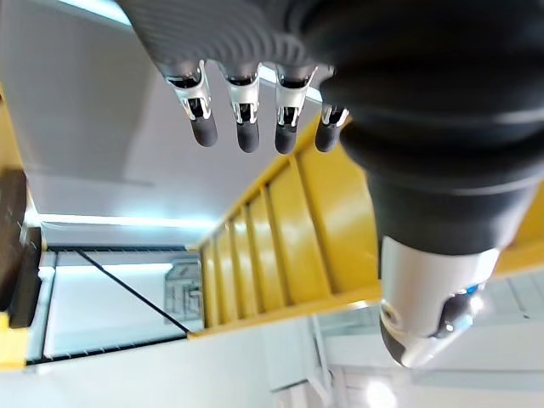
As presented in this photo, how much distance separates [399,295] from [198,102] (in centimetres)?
13.3

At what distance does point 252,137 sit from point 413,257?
5.78 inches

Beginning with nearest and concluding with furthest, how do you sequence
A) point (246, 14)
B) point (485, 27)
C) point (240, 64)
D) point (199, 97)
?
point (485, 27)
point (246, 14)
point (240, 64)
point (199, 97)

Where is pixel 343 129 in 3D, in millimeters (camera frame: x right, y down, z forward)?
(17, -22, 68)

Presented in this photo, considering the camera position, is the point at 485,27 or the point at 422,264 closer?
the point at 485,27

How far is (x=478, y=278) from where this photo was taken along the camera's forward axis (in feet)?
0.236

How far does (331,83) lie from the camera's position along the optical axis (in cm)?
6.5

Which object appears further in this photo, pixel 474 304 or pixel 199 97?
pixel 199 97

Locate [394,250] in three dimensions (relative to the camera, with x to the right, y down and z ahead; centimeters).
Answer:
(3.5, 1.2, 7.8)

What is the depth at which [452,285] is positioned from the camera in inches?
2.87

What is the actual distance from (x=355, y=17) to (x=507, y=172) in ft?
0.137

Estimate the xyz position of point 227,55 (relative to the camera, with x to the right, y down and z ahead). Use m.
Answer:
(-0.017, -0.052, 0.086)

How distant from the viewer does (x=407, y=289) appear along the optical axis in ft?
0.281

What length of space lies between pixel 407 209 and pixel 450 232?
0.011 meters

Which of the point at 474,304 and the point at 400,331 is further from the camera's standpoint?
the point at 400,331

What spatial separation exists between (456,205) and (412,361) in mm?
148

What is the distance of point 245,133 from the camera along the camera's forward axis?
18.5 centimetres

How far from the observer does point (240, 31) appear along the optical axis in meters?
0.071

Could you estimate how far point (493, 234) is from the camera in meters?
0.061

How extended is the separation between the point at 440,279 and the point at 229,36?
9.3cm

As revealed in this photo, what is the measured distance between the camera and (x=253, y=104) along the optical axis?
0.150 m

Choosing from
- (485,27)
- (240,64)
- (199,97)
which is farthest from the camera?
(199,97)

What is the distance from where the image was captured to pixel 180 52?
8.6 cm
